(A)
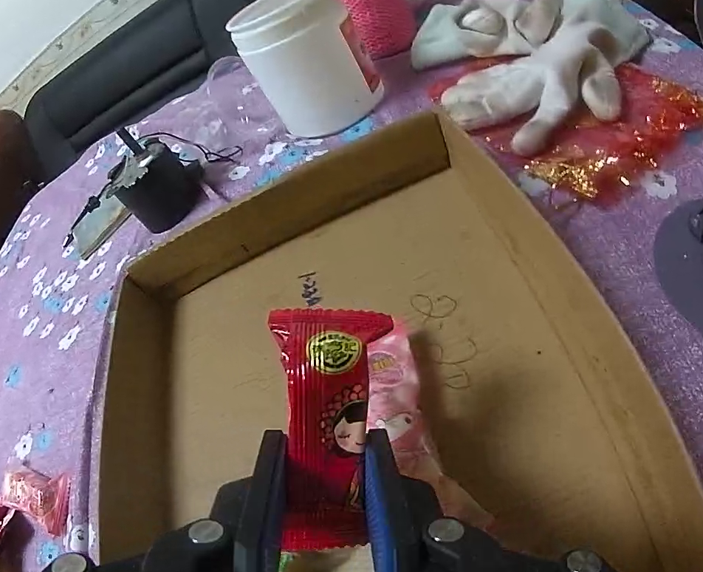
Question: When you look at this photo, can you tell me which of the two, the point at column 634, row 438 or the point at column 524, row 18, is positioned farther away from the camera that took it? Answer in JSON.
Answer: {"value": "point at column 524, row 18"}

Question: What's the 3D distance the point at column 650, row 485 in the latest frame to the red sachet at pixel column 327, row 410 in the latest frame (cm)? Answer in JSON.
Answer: {"value_cm": 11.2}

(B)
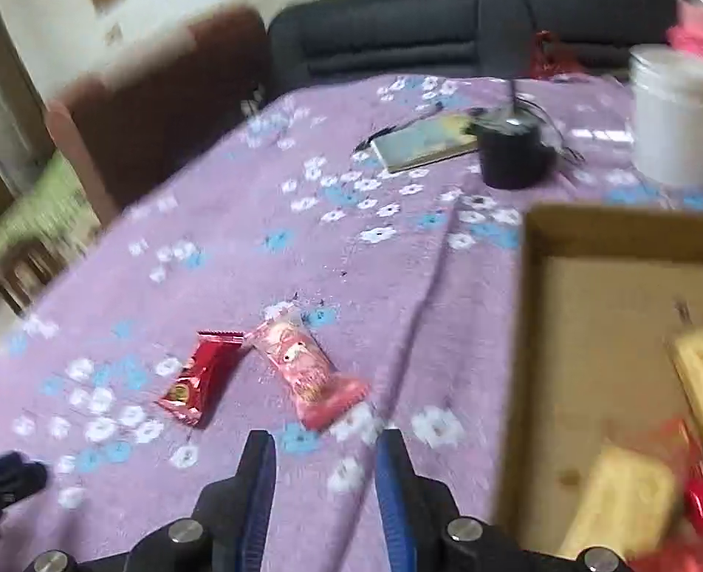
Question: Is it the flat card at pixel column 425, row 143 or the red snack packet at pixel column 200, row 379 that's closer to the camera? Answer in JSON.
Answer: {"value": "red snack packet"}

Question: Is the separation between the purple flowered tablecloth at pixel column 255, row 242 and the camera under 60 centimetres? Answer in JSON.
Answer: {"value": true}

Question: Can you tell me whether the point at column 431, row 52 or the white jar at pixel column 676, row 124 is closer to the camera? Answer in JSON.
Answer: {"value": "white jar at pixel column 676, row 124"}

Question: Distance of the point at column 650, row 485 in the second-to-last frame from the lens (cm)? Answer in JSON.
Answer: {"value_cm": 11.6}

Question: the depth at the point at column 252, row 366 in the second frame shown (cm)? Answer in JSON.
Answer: {"value_cm": 28.6}

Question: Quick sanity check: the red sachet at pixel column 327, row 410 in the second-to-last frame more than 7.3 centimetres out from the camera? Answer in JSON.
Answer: {"value": true}

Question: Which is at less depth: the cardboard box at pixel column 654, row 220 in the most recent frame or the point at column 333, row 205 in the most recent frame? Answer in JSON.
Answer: {"value": "cardboard box at pixel column 654, row 220 in the most recent frame"}

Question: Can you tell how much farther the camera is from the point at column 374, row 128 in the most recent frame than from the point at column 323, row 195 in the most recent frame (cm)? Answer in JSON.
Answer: {"value_cm": 9.1}

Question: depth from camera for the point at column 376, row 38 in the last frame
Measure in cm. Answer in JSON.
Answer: {"value_cm": 138.0}

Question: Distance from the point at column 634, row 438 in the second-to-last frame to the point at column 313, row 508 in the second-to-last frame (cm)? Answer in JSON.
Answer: {"value_cm": 10.8}

